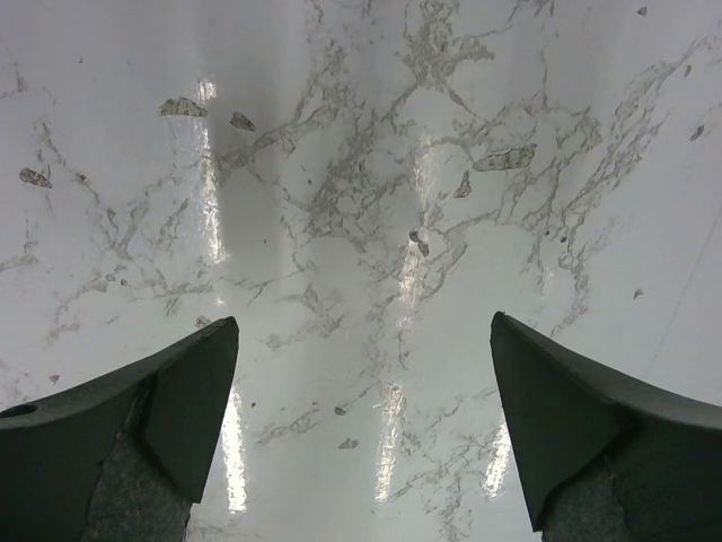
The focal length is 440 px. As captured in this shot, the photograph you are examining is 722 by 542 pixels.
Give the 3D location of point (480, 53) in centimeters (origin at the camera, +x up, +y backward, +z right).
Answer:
(8.2, -16.4, 4.2)

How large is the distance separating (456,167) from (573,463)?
0.404ft

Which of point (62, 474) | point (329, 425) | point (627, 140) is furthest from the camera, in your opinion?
point (329, 425)

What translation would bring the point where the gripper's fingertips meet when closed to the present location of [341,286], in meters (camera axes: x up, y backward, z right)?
(0.012, -0.050, -0.010)

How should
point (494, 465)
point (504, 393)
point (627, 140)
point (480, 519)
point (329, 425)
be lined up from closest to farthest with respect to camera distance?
point (504, 393) < point (627, 140) < point (329, 425) < point (494, 465) < point (480, 519)

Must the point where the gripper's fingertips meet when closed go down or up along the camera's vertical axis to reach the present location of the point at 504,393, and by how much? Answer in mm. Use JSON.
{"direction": "down", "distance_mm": 19}

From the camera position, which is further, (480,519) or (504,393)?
(480,519)

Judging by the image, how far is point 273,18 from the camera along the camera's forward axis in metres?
0.150

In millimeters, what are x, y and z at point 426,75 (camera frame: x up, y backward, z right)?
(74, -165, 22)

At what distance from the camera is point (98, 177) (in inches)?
6.50

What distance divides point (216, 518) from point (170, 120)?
22.2cm

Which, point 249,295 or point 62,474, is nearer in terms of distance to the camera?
point 62,474

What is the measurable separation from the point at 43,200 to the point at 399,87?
0.465 ft

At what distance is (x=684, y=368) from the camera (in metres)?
0.251

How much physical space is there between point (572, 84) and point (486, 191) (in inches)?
2.05

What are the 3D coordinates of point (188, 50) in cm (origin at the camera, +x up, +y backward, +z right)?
(7.7, -15.1, -6.2)

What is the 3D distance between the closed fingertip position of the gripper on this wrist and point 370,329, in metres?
0.063

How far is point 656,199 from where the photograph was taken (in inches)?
7.89

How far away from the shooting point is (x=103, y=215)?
17.2 cm

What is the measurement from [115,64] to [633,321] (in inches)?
10.20

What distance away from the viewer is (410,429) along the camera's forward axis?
0.800 feet

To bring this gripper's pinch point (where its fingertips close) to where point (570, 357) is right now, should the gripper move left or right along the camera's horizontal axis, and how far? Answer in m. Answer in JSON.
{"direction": "right", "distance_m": 0.050}

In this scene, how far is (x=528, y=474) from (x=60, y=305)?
0.624 feet

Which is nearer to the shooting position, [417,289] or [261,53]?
[261,53]

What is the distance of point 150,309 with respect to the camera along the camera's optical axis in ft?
0.629

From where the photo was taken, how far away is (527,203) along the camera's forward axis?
19.3 cm

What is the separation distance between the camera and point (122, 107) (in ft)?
0.512
